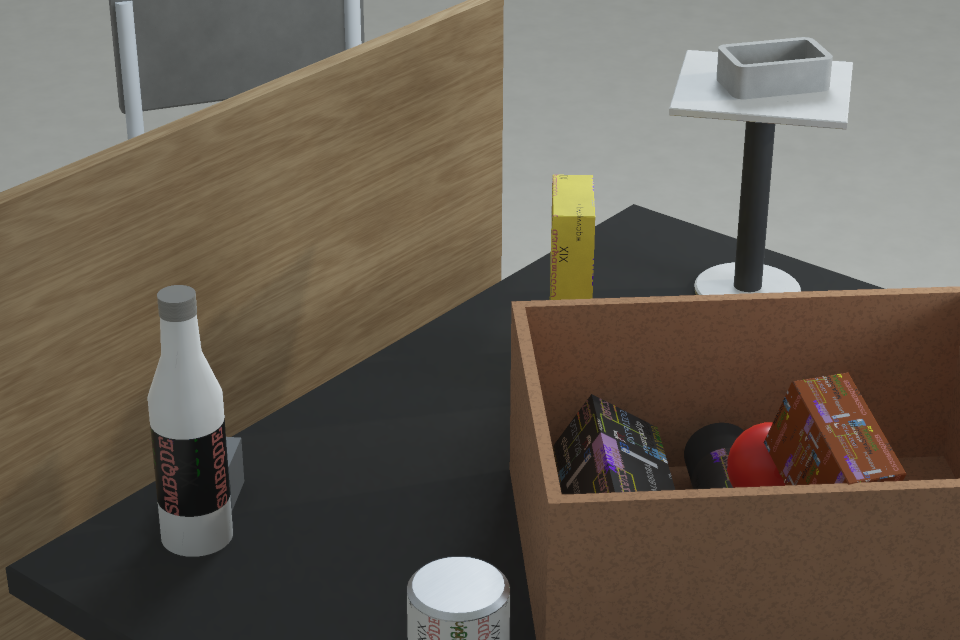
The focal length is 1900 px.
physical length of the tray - 0.11 metres.
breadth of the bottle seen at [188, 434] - 0.06 metres.
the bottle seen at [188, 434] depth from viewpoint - 1.52 metres.
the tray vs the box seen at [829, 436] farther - The tray.
